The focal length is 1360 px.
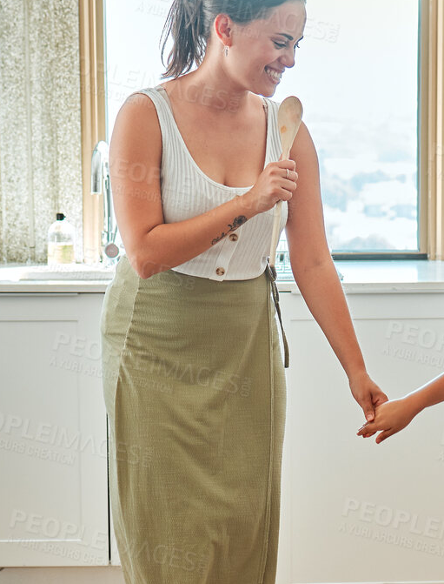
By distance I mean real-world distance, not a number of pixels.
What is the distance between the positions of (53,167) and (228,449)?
1765 millimetres

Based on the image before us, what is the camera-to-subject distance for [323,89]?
407 centimetres

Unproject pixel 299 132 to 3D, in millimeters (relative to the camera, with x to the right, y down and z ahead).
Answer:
(143, -292, 2538)

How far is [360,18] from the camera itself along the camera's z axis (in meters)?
4.06

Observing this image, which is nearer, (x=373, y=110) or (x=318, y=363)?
(x=318, y=363)

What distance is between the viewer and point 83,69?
4003mm

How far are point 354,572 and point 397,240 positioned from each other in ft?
3.66

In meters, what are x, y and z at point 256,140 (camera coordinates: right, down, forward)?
(0.06, -0.27, 2.50)

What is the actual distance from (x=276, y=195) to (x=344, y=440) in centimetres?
126

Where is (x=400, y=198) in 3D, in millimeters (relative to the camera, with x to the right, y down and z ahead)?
(535, -281, 4103)

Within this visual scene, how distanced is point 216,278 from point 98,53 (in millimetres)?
1773

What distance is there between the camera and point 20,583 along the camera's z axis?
3.54m

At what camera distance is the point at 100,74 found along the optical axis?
158 inches

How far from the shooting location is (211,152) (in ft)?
7.97

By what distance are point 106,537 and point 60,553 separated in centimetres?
13

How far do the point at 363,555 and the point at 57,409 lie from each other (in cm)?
86

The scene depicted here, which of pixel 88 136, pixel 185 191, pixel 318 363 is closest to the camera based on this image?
pixel 185 191

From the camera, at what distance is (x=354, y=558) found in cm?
343

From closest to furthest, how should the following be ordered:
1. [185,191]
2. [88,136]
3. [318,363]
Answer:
[185,191], [318,363], [88,136]

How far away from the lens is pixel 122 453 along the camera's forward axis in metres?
2.45

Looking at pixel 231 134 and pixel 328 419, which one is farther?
pixel 328 419

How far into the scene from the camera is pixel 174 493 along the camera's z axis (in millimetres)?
2441

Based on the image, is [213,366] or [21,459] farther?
[21,459]
